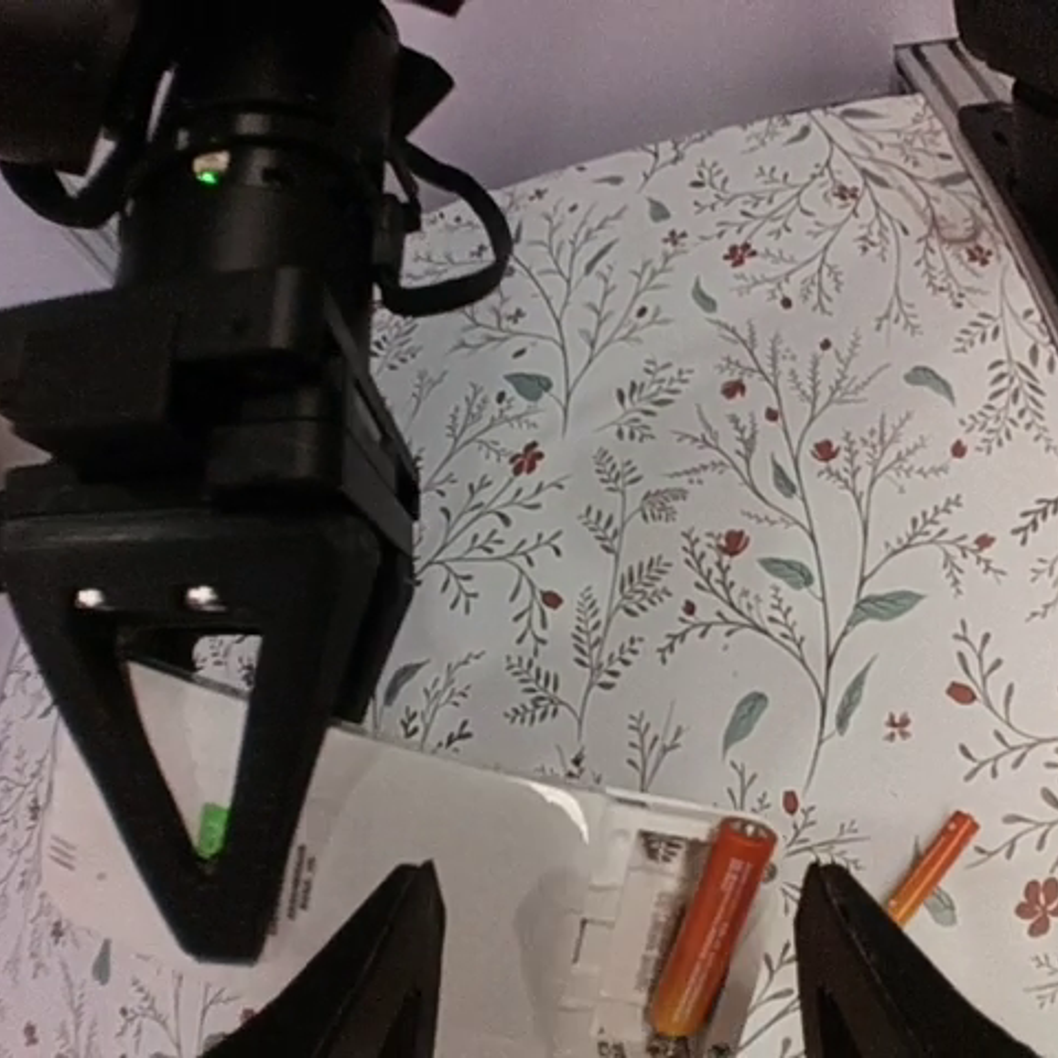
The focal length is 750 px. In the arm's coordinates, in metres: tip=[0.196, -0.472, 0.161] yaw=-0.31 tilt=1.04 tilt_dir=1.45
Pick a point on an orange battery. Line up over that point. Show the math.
Orange battery: at (743, 847)
Spot straight below the gripper: (674, 916)
Gap right in the image ~ 0.013 m
Gap up in the image ~ 0.011 m
Image right, in the arm's axes = (cos(yaw), sin(yaw)) = (cos(-0.31), sin(-0.31)) = (0.952, -0.305)
Image up, in the arm's axes = (-sin(yaw), cos(yaw)) = (0.305, 0.952)
Move = gap right * image right + gap up * image up = 0.013 * (0.952, -0.305) + 0.011 * (0.305, 0.952) = (0.016, 0.007) m
New position = tip + move = (0.196, -0.472) + (0.016, 0.007) = (0.212, -0.465) m
Distance to move = sqrt(0.016**2 + 0.007**2) = 0.017 m
Already lined up (within 0.02 m)? 0.017 < 0.02, so yes
